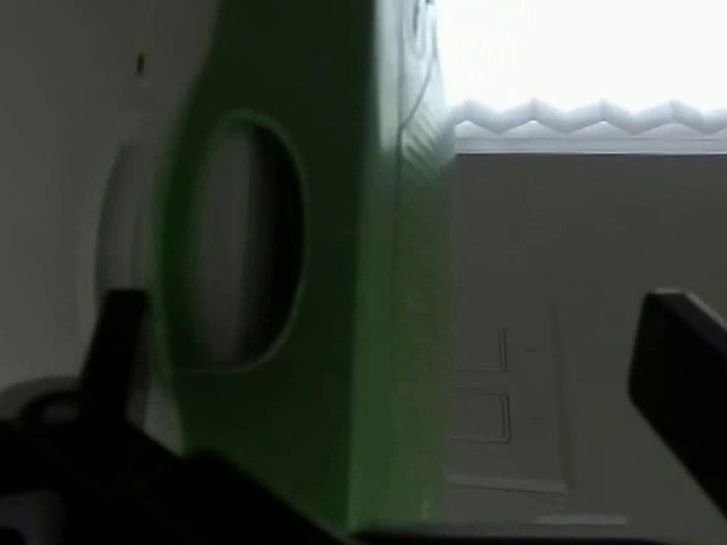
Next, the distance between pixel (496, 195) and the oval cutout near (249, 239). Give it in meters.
approx. 0.492 m

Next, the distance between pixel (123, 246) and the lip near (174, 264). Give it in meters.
approx. 0.011 m

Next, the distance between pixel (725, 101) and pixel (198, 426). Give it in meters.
approx. 0.742 m

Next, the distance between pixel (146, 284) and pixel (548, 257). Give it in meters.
approx. 0.481 m

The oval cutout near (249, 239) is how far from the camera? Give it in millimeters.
approx. 159 mm

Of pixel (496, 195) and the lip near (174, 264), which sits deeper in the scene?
pixel (496, 195)

